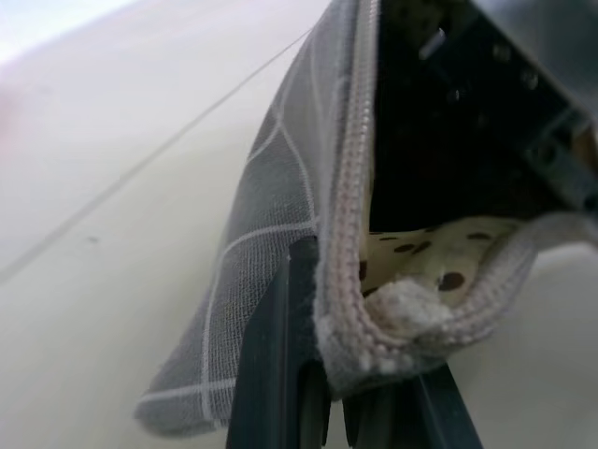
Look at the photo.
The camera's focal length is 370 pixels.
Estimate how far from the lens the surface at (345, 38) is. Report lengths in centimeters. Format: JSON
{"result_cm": 8.2}
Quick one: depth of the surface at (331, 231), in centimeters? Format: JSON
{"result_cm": 6.3}
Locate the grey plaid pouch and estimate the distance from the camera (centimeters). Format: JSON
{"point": [272, 253], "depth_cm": 10.0}
